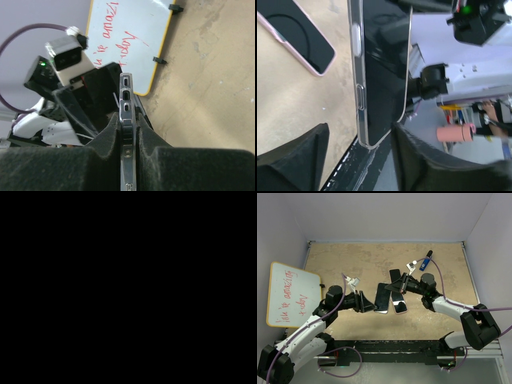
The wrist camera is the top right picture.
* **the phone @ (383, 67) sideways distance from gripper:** right 1.9 cm
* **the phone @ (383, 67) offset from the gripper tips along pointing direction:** 2.8 cm
